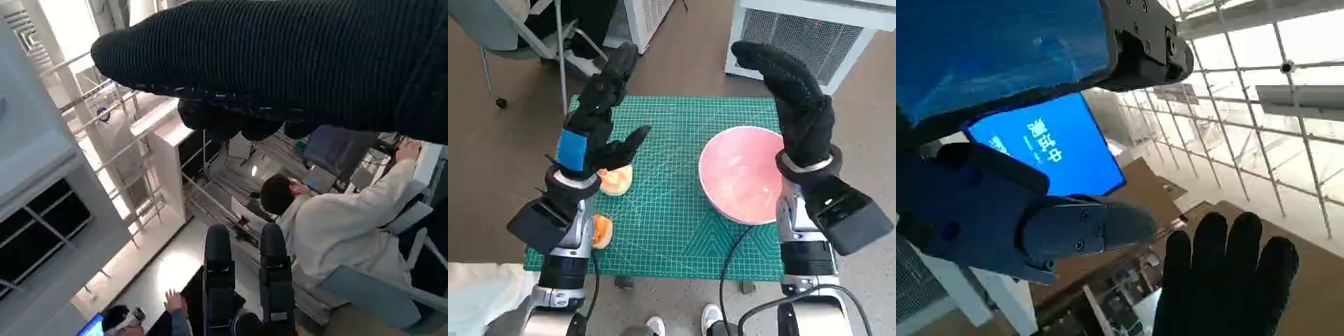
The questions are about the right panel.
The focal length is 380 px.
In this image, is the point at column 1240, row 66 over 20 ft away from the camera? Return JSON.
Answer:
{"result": false}
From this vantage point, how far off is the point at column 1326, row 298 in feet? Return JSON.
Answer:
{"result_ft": 8.1}
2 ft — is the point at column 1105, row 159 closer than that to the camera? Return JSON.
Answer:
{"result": false}
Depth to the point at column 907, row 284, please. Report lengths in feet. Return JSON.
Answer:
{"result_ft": 4.1}
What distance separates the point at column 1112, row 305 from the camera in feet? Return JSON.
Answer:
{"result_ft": 10.2}
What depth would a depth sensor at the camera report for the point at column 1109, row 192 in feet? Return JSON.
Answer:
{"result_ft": 4.2}
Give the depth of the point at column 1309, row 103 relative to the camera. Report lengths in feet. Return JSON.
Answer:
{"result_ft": 10.3}
